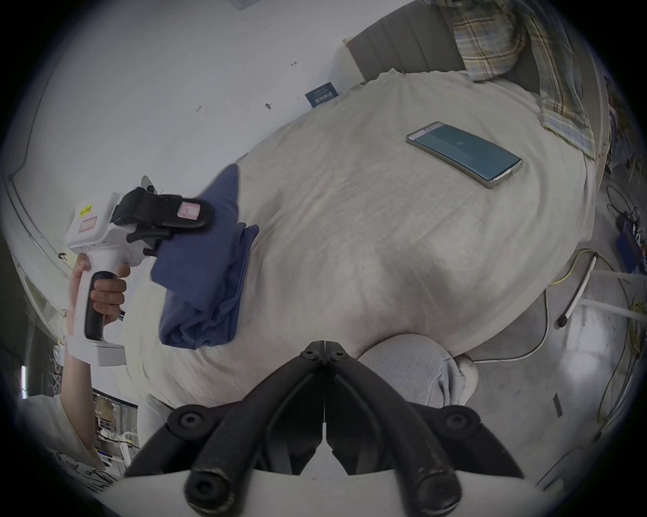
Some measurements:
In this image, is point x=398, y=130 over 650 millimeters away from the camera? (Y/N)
N
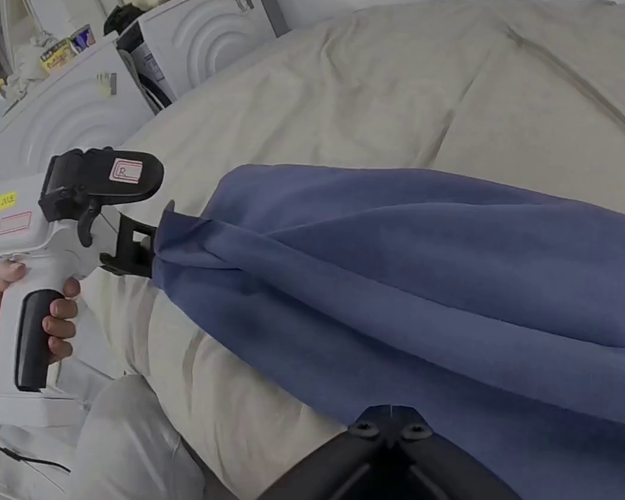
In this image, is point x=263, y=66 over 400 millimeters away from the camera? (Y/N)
Y
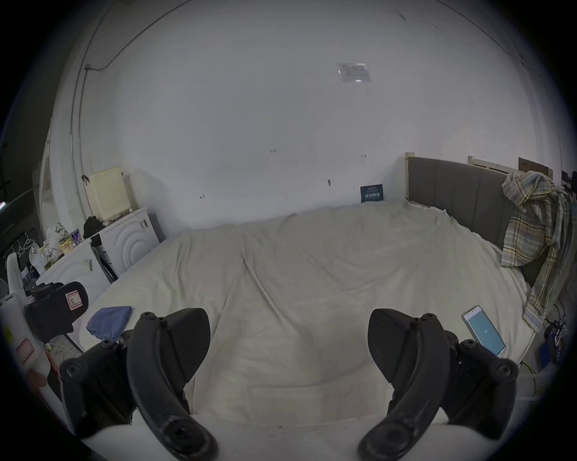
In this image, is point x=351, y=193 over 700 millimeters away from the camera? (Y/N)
Y
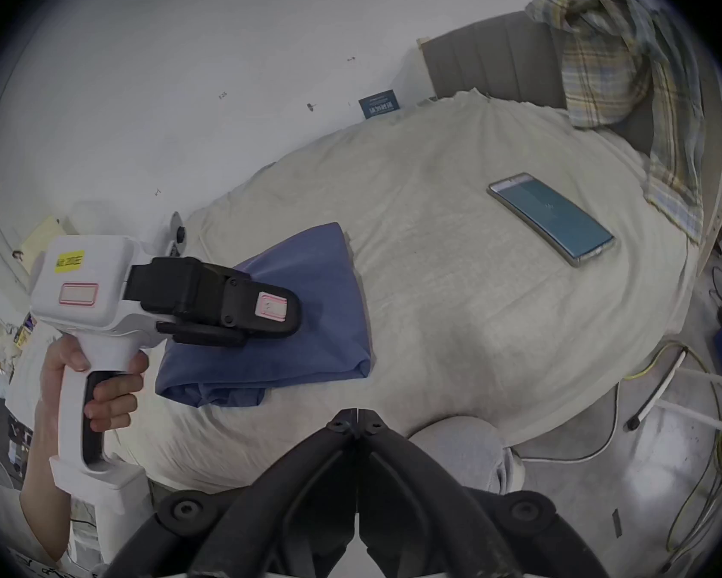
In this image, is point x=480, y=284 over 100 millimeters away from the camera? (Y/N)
Y
